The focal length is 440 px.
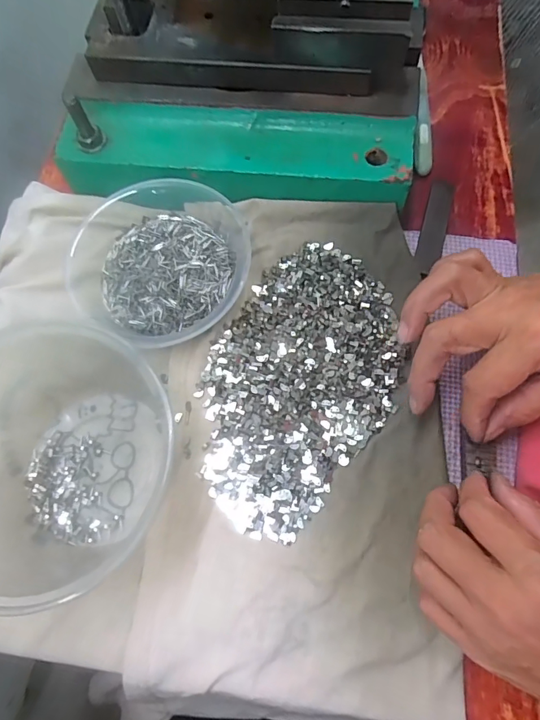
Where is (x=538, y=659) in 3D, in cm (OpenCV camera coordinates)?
(12.0, 13.4, 19.5)

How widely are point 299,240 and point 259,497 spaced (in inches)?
7.21

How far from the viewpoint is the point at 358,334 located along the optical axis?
0.290m

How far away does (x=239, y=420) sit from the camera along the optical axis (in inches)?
11.08

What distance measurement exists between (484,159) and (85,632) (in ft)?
1.486

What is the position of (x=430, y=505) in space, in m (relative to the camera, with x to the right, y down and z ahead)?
(0.086, 0.077, 0.232)

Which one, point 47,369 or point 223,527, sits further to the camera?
point 47,369

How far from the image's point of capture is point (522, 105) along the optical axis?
0.896 meters

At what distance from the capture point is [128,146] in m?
0.315

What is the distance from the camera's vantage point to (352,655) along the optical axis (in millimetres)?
243

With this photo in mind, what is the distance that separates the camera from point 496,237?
0.337 metres

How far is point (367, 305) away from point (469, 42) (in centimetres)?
31.6

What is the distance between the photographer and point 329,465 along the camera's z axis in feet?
0.899

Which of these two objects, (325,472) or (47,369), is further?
(47,369)

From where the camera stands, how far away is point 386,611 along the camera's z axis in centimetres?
24.7

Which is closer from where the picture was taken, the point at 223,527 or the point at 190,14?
the point at 223,527

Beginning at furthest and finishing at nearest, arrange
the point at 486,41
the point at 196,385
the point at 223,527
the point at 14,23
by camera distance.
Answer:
the point at 14,23 > the point at 486,41 > the point at 196,385 > the point at 223,527

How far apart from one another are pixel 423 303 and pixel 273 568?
0.577 feet

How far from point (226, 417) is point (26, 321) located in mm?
169

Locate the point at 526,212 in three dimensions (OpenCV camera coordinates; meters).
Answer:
(0.681, -0.390, 1.157)

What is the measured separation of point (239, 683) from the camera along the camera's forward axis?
0.244 meters

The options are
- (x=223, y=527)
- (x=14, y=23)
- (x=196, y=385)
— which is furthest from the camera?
(x=14, y=23)

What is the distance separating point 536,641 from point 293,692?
13.1 cm
